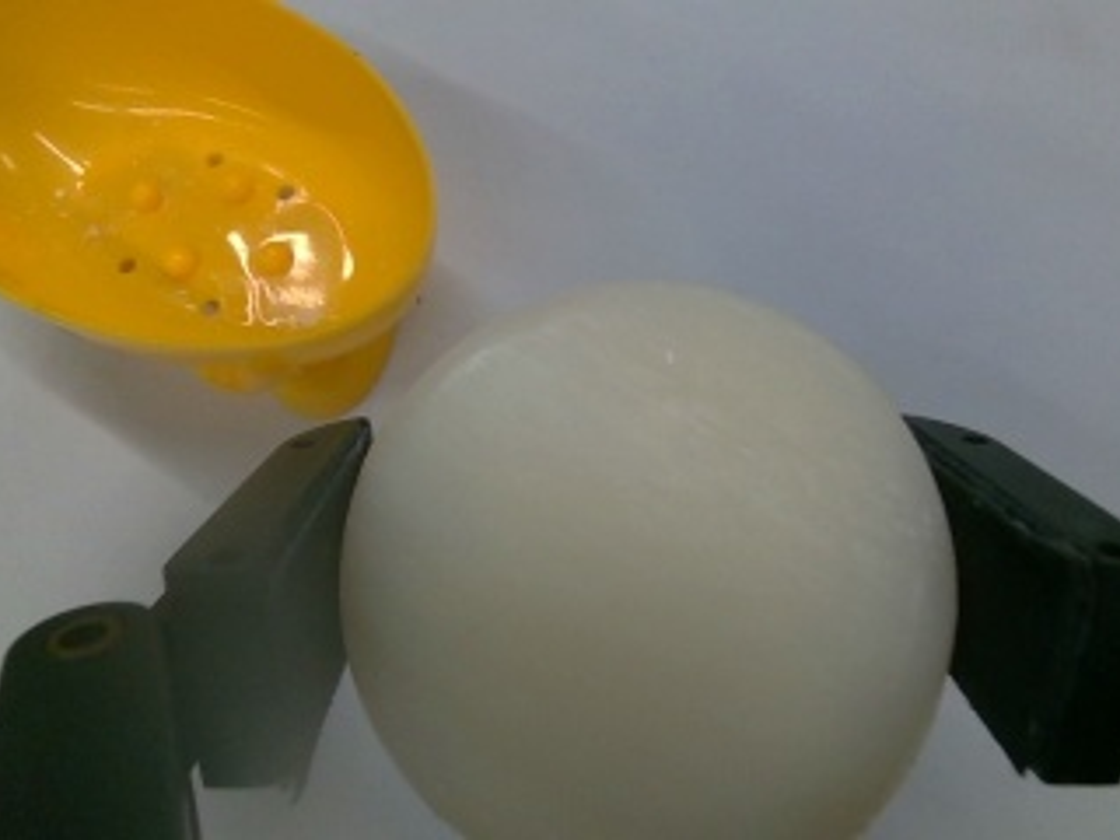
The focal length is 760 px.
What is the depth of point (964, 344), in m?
0.178
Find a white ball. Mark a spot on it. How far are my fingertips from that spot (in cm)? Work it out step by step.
Where the fingertips would meet: at (622, 463), depth ~ 11.2 cm
White ball: at (649, 568), depth ~ 7.3 cm
Ahead = object depth - fingertip depth = 7.3 - 11.2 = -3.9 cm
Right of the fingertips ~ -0.1 cm
Down from the fingertips ~ 0.8 cm
Straight-line distance = sqrt(ahead**2 + right**2 + down**2) = sqrt((-3.9)**2 + (-0.1)**2 + 0.8**2) = 4.0 cm
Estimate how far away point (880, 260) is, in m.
0.186
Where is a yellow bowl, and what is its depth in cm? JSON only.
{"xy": [148, 155], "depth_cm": 17.1}
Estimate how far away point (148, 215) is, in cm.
16.7
